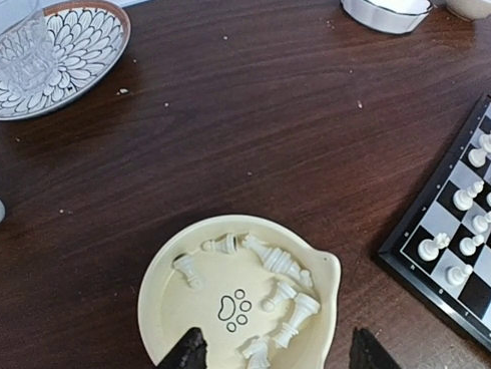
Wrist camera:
> What's the fingertip-to-target distance if the target is the patterned plate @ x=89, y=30? In cm, please. Digits only.
42.2
